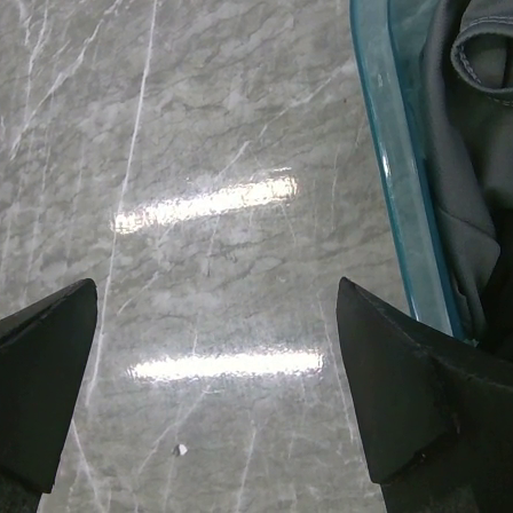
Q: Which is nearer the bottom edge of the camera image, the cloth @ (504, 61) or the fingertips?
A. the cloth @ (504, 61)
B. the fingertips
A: B.
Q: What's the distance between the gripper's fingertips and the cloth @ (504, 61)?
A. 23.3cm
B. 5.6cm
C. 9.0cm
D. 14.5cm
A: D.
